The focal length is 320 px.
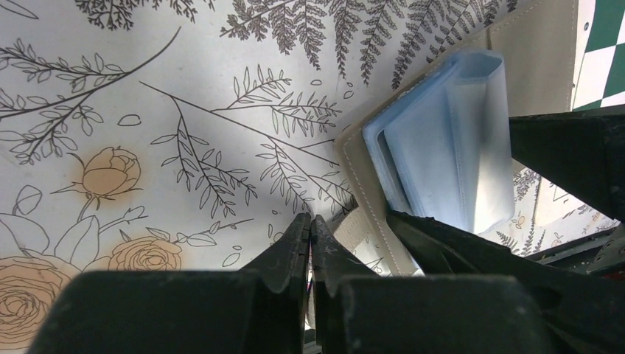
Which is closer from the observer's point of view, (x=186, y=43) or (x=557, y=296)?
(x=557, y=296)

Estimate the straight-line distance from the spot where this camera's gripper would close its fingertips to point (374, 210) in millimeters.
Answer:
34

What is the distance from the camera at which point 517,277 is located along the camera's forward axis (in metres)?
0.093

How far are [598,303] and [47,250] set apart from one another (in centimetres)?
16.4

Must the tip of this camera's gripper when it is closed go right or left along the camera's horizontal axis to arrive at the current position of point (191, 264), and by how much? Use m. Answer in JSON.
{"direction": "left", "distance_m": 0.050}

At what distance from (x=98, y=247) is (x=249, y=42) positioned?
0.093 metres

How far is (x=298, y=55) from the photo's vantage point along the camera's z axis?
0.410 feet

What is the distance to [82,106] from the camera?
100 millimetres

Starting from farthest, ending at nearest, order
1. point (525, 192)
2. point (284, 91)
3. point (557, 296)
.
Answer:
point (525, 192), point (284, 91), point (557, 296)

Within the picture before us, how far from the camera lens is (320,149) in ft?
0.470

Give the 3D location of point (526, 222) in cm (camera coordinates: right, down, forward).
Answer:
(16.7, 3.3, 24.7)

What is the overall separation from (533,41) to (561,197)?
147 millimetres

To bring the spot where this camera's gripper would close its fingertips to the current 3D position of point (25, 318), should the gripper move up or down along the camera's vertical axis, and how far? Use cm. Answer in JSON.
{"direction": "down", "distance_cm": 3.0}

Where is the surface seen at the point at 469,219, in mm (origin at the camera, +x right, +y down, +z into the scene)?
(83, 21, 168)

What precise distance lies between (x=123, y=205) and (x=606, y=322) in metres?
0.144

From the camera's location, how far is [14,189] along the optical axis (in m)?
0.099

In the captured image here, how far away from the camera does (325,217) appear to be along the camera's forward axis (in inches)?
6.19

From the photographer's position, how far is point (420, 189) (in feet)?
0.495

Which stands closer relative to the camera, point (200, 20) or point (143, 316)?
point (143, 316)

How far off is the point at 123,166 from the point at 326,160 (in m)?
0.081

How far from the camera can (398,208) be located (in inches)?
6.12

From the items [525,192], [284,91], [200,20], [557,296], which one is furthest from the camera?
[525,192]

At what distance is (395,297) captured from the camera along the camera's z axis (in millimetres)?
32

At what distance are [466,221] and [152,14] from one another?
0.168m

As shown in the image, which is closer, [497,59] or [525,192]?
[497,59]

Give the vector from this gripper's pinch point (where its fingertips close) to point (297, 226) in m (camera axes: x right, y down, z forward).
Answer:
(-0.004, -0.001, -0.027)

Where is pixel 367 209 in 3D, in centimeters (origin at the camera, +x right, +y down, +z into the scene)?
(2.6, 1.4, 15.7)
